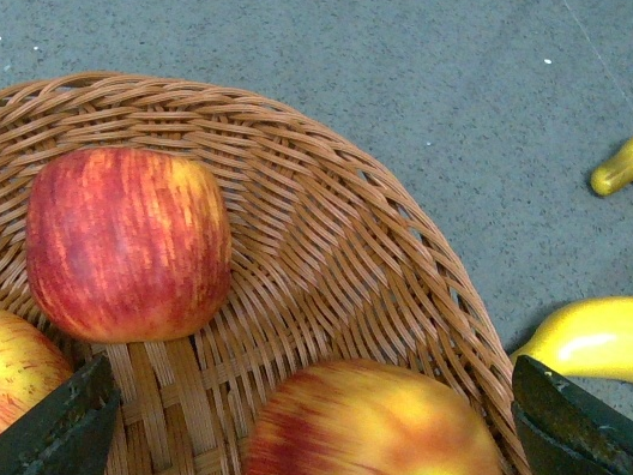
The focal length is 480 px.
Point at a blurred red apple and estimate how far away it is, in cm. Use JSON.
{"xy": [374, 460], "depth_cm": 11.8}
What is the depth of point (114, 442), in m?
0.182
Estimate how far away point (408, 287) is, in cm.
17.9
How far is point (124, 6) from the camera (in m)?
0.312
